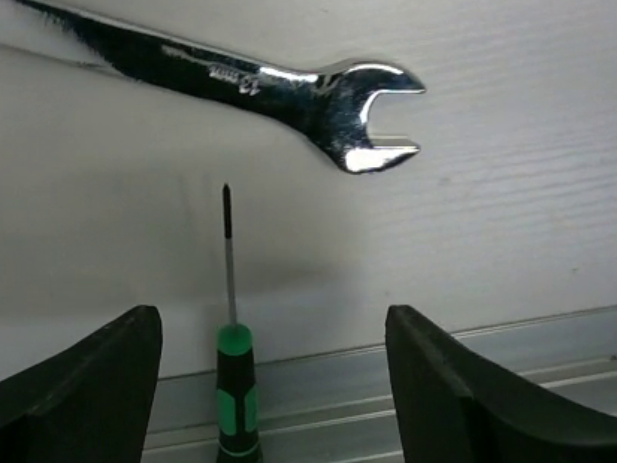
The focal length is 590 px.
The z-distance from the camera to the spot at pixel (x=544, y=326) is 0.19 m.
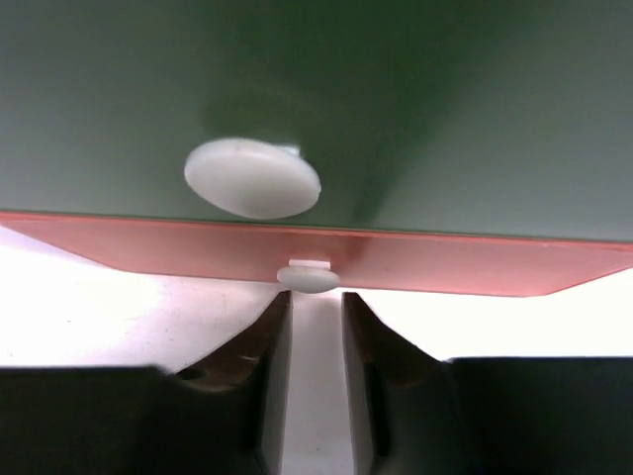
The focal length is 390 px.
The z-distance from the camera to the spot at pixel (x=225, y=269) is 0.16 m.
